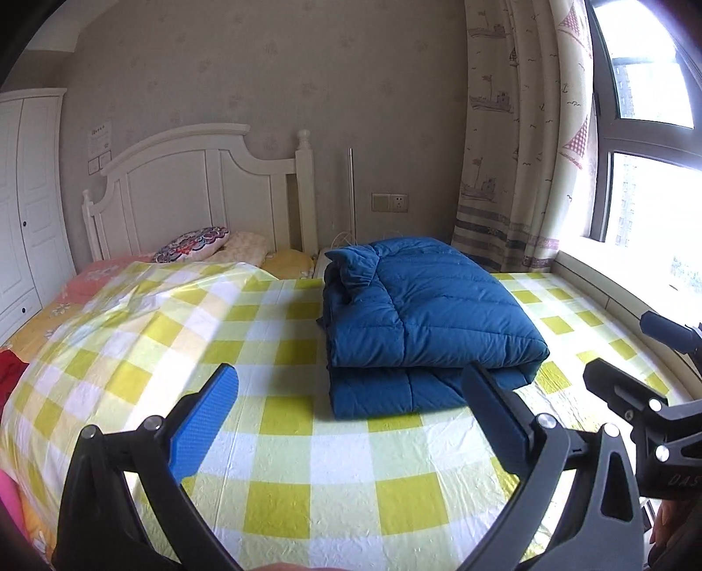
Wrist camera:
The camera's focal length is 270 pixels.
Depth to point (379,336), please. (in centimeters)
around 23.9 centimeters
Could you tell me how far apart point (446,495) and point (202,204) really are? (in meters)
around 1.376 meters
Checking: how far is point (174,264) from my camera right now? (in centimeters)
around 53.4 centimeters
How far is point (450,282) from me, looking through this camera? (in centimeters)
around 31.2 centimeters
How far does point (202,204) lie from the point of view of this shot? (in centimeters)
around 112.9 centimeters
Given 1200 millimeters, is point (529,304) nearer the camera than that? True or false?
true
